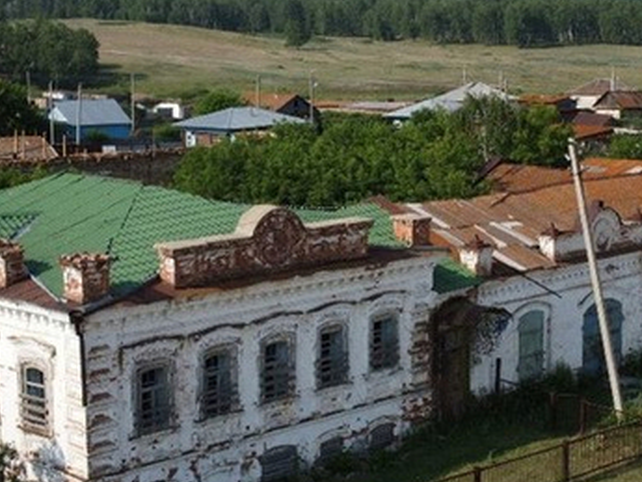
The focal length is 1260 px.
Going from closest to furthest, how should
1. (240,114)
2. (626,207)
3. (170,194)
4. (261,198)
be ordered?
(170,194) < (626,207) < (261,198) < (240,114)

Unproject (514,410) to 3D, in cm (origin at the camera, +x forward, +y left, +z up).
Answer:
(2328, -353, -309)

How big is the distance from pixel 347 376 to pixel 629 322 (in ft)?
27.3

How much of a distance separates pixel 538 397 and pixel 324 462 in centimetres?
513

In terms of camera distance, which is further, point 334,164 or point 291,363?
point 334,164

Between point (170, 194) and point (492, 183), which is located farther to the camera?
point (492, 183)

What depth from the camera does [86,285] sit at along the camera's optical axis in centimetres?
1712

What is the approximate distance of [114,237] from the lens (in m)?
19.8

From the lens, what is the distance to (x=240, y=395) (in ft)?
63.1

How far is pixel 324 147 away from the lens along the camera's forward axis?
4020cm

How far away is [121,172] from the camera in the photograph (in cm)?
5218

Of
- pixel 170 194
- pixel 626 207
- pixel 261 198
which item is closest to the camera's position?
pixel 170 194

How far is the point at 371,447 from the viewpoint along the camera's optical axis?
21.3 meters

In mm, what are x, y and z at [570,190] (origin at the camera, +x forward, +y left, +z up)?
(29308, -5729, 1160)

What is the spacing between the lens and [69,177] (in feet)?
78.2

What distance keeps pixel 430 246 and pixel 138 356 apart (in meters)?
6.48

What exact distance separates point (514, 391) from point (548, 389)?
859 millimetres

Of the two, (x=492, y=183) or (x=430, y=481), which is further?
(x=492, y=183)

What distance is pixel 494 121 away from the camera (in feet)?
158

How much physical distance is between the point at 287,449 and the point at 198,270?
3.54 metres

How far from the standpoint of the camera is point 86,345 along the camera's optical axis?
17.2m

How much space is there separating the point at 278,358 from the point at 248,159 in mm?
20019

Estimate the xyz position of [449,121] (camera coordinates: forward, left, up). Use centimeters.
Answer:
(4805, -487, 453)
